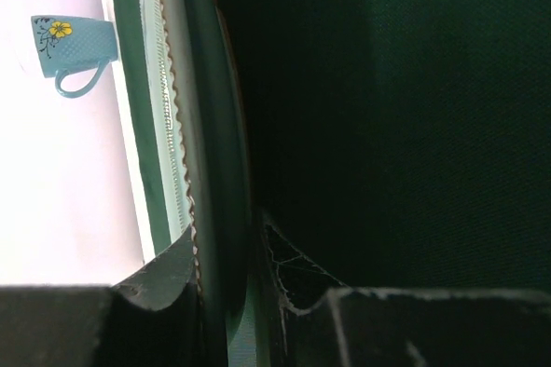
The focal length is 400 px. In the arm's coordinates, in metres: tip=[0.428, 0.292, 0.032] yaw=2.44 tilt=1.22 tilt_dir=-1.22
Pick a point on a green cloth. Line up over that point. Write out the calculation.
Green cloth: pixel (434, 59)
Going straight down, the gripper lands at: (268, 206)
Error right in the image ≈ 0.065 m
Error up in the image ≈ 0.064 m
Image right, in the arm's axes = (cos(yaw), sin(yaw)) = (cos(2.44), sin(2.44)) = (-0.764, 0.645)
Image up, in the arm's axes = (-sin(yaw), cos(yaw)) = (-0.645, -0.764)
Move = error right × image right + error up × image up = 0.065 × (-0.764, 0.645) + 0.064 × (-0.645, -0.764) = (-0.091, -0.007) m
Target = tip + move = (0.428, 0.292) + (-0.091, -0.007) = (0.337, 0.285) m
Distance to move = √((-0.091)² + (-0.007)²) = 0.091 m
Lined up already (within 0.02 m)? 0.091 ≥ 0.02, so no
